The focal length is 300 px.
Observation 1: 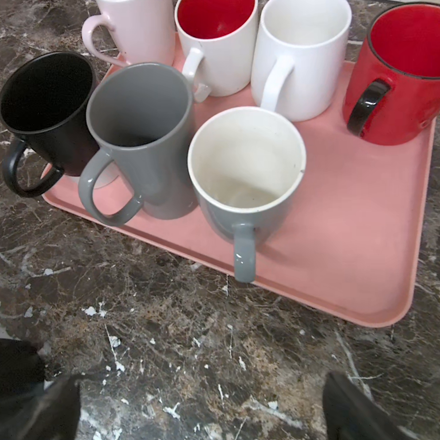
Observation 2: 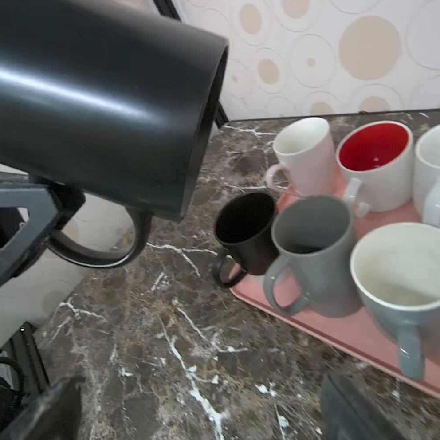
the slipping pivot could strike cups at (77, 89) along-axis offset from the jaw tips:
5.4 centimeters
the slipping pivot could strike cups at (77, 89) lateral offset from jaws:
Left: 4.3 centimeters
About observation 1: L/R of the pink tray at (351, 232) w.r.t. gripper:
Right
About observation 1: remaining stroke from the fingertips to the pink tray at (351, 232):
17.9 centimeters
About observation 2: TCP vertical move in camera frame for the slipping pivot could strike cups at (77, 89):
Up
